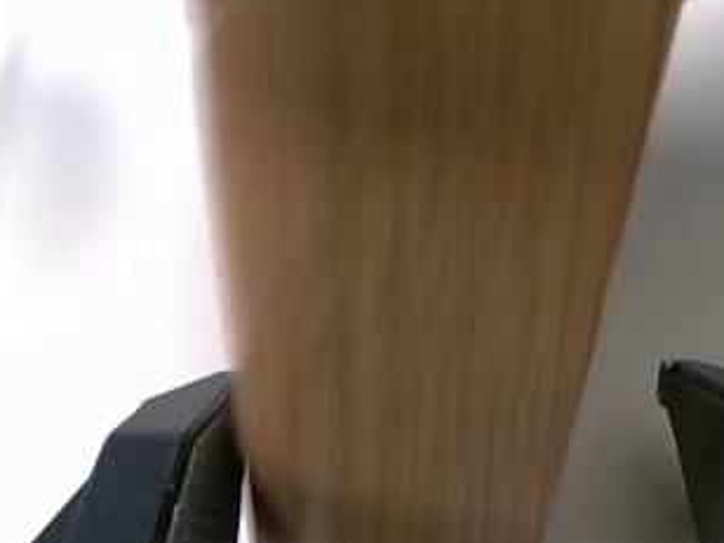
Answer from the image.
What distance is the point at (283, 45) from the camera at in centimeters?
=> 6.3
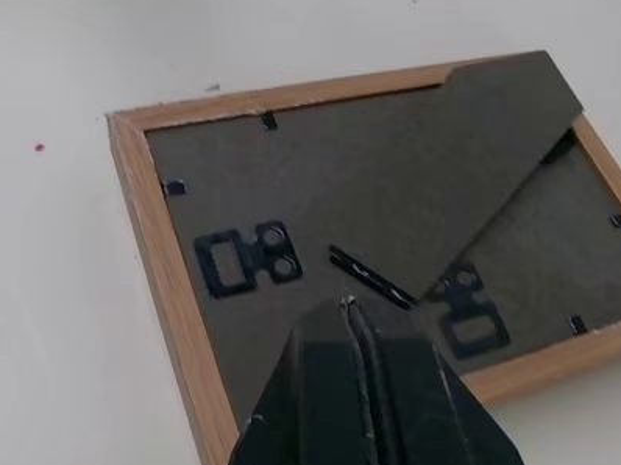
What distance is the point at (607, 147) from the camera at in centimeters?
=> 27.0
